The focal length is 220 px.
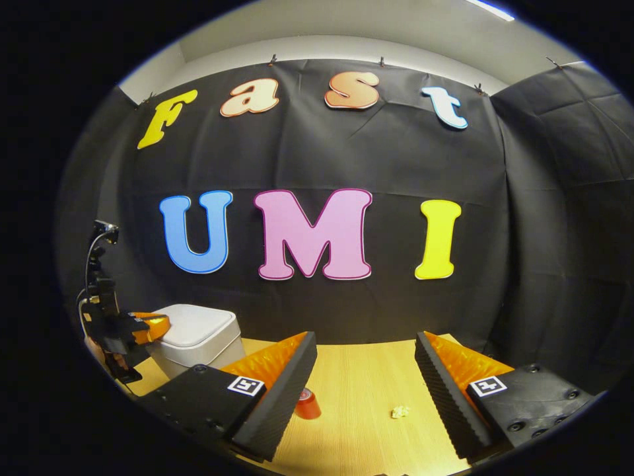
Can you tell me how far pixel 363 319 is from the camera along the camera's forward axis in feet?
2.225

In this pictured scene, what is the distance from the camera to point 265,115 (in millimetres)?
611

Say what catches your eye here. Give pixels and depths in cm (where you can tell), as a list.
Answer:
- pop can (308, 402)
- garbage bin (201, 354): 26.8 cm

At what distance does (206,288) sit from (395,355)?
73.3 cm

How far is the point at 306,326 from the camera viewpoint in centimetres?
69.5

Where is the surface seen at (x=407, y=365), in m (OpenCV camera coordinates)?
(0.270, 0.478, 0.520)

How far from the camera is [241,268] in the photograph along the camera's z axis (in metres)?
0.665

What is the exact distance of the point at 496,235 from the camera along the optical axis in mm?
600

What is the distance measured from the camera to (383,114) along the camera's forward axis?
0.596m

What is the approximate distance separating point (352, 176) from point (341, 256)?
278mm

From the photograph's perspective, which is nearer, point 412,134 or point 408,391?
point 408,391

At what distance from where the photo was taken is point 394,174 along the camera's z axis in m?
0.602

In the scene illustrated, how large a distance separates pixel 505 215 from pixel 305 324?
93.3 centimetres

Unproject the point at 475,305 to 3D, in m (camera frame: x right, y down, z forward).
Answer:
(0.632, 0.316, 0.637)

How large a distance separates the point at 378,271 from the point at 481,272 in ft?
1.437

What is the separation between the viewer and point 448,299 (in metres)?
0.645

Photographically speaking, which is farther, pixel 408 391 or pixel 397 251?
pixel 397 251
